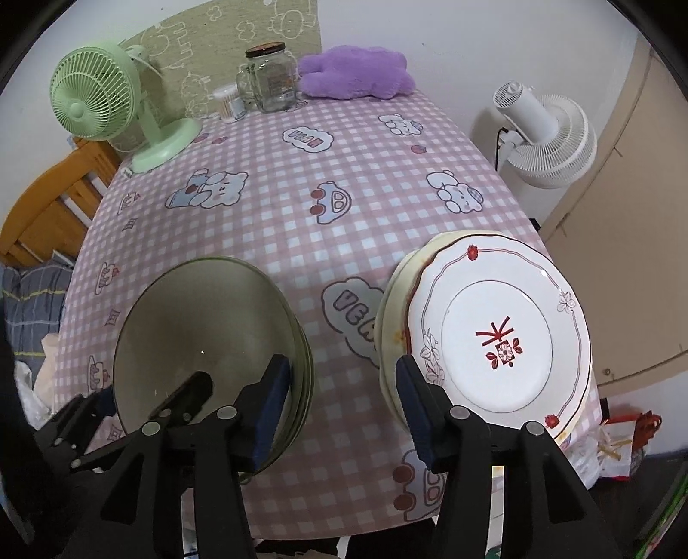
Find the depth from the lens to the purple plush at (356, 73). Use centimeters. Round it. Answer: ~36cm
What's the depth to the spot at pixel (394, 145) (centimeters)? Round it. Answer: ~34cm
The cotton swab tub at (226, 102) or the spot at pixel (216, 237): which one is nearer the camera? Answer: the spot at pixel (216, 237)
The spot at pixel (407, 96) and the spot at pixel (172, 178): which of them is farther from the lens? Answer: the spot at pixel (407, 96)
